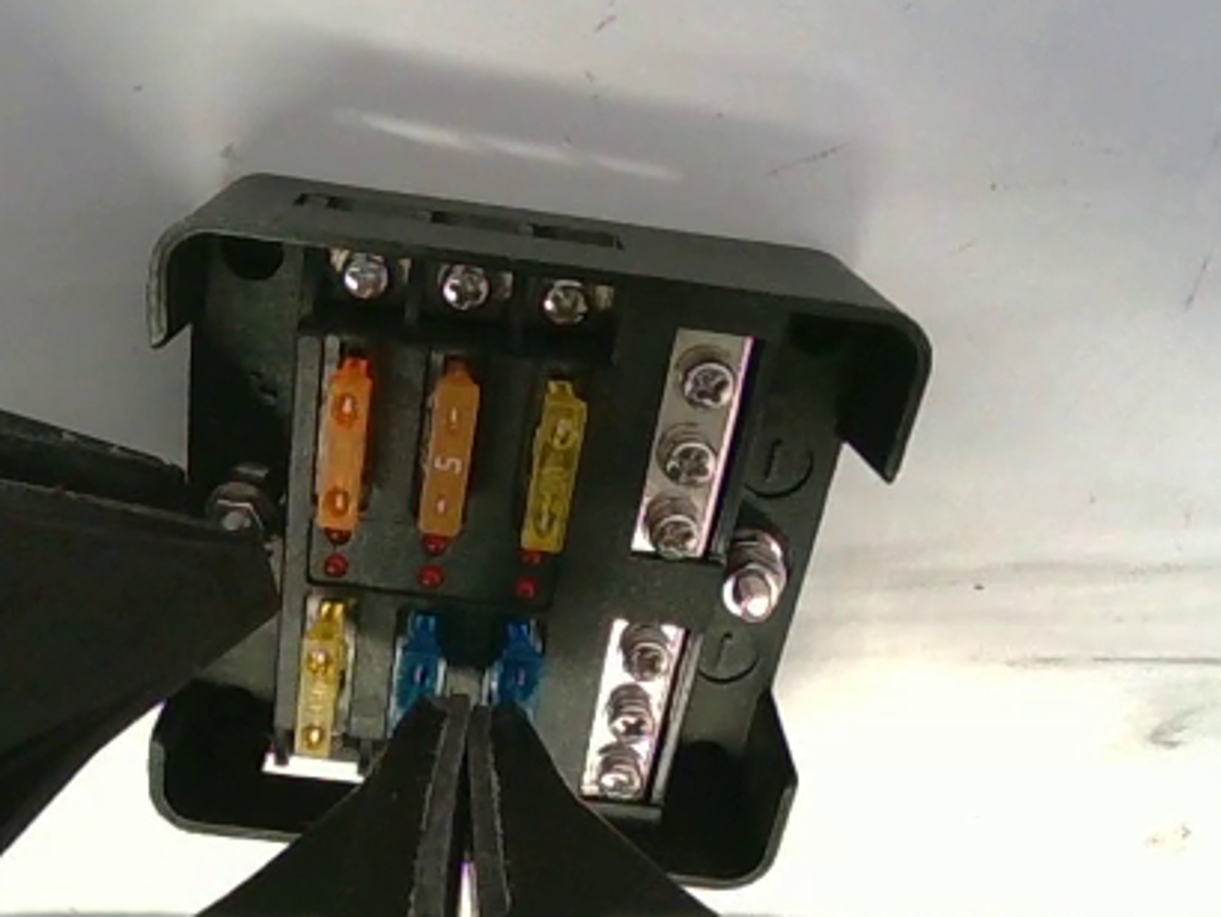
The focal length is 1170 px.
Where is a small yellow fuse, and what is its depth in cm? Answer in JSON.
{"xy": [561, 424], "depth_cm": 14.0}
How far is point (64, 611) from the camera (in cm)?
12.1
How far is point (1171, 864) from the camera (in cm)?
20.9
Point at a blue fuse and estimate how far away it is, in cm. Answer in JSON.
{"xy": [415, 662], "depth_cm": 15.5}
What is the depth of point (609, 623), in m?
0.157
